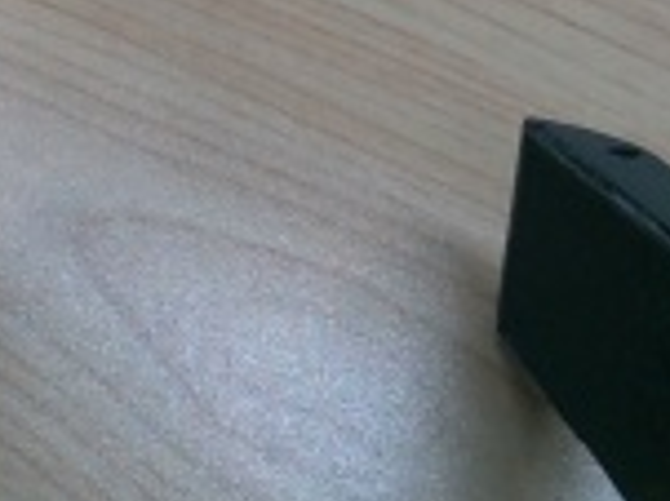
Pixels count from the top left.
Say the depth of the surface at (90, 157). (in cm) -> Roughly 11.3 cm.
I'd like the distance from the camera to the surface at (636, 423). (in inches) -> Roughly 3.2 in.
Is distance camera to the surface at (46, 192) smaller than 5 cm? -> No.
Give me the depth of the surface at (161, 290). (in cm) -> Roughly 10.8 cm.
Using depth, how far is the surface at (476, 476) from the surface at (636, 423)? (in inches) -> Roughly 1.1 in.
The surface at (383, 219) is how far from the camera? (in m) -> Roughly 0.117 m.
